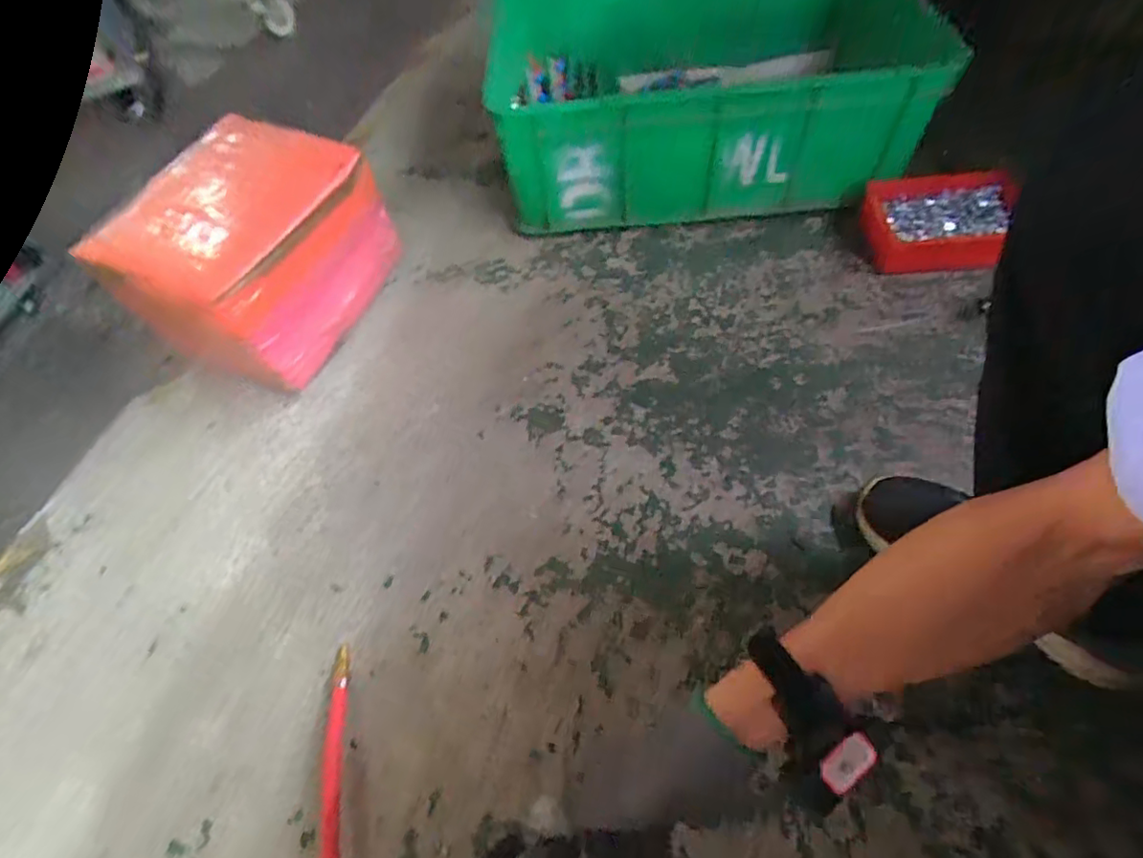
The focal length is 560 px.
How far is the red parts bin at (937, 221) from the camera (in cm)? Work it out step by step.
Opposite edges: (858, 229), (1011, 218)
Real size ~ 22.7 cm
Size in pixels = sqrt((1011 - 858)**2 + (229 - 218)**2) = 153 px
Depth = focal length * real size / size in pixels = 560 * 22.7 / 153 = 83.1 cm
